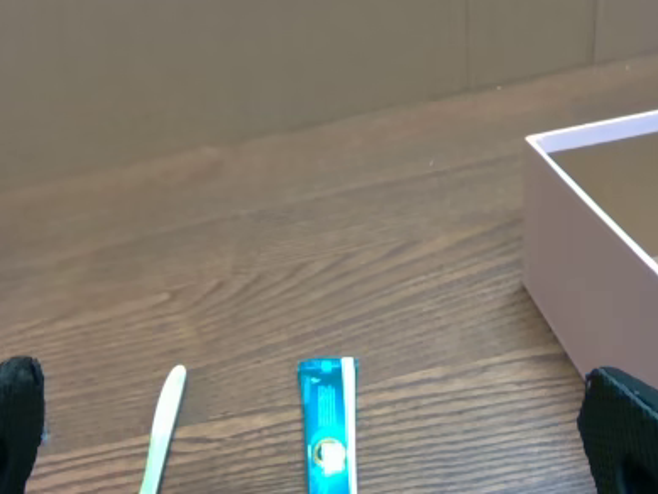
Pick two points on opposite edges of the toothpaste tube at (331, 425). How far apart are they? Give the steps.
True size ≈ 2.4 cm
Edge pixels: (306, 426), (355, 425)
Size in the image = √((355 - 306)² + (426 - 425)²) = 49 px
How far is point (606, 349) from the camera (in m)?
0.243
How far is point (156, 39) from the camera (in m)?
0.542
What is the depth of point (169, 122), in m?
0.587
